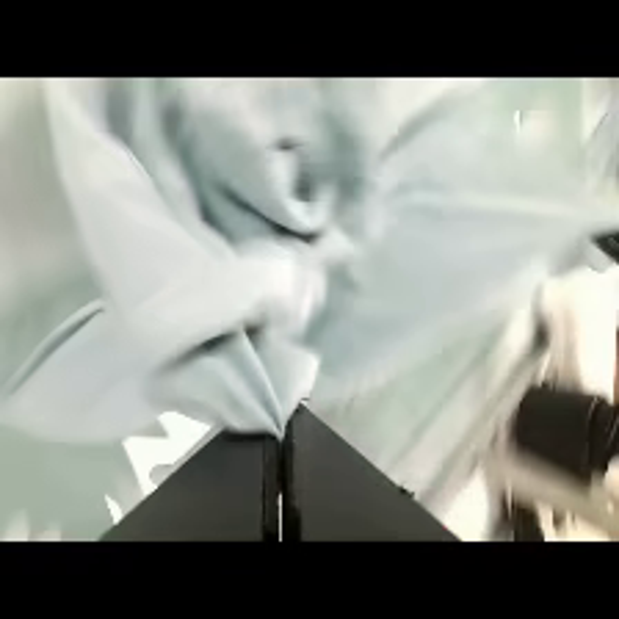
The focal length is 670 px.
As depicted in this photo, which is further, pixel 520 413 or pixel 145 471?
pixel 520 413

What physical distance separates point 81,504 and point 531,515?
1.720 ft

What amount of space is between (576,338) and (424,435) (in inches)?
11.51

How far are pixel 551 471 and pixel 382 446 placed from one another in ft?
0.783

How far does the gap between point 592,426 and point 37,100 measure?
0.581 metres

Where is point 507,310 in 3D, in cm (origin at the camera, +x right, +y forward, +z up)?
(22.8, 69.2, 1.0)

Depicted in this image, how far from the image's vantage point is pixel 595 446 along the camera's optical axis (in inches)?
25.42

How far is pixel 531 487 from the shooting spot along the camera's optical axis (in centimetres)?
58.5

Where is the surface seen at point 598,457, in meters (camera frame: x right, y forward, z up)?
(0.302, 0.647, -0.134)

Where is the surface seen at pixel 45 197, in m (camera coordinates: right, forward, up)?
(-0.106, 0.290, 0.054)

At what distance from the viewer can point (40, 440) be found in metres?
0.309

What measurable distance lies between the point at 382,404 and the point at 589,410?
0.257 meters

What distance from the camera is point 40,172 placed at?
0.286 metres

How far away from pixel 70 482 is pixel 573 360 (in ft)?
2.080

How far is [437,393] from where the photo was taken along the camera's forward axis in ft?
1.944

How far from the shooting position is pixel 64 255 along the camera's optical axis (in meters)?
0.299

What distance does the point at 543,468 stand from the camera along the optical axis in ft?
2.211

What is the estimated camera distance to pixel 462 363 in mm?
624

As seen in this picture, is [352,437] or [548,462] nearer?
[352,437]

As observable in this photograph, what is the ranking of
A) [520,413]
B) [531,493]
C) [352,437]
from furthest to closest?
[520,413], [531,493], [352,437]

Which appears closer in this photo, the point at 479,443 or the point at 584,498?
the point at 584,498

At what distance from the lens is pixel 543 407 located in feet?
2.229

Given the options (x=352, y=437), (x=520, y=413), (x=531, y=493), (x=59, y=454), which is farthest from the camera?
(x=520, y=413)
